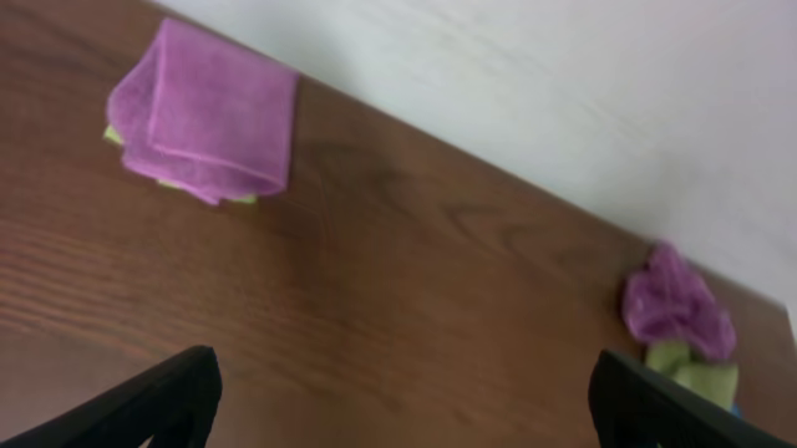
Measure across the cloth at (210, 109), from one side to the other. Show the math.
Physical size ≈ 15.1 cm
Edge pixels: (179, 185), (237, 46)
Size in pixels = √((237 - 179)² + (185 - 46)²) = 151 px
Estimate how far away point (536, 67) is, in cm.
47.1
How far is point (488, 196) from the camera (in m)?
0.588
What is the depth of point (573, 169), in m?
0.613
